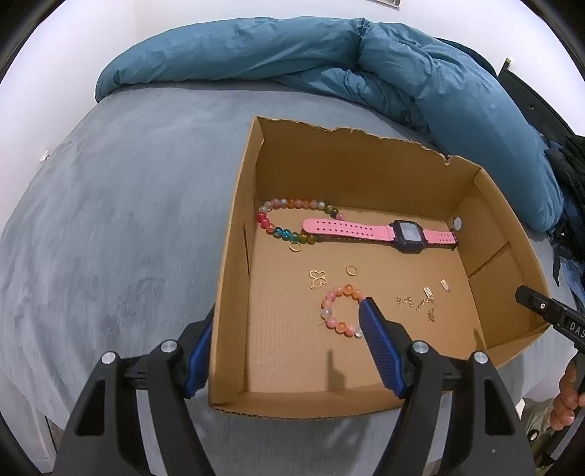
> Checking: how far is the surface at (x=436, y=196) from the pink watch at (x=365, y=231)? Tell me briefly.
The distance is about 12.0 cm.
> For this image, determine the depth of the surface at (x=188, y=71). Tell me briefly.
40.3 cm.
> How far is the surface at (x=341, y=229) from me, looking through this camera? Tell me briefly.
Around 23.2 cm.
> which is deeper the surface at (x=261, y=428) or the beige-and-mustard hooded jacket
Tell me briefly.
I can't find the beige-and-mustard hooded jacket in this picture.
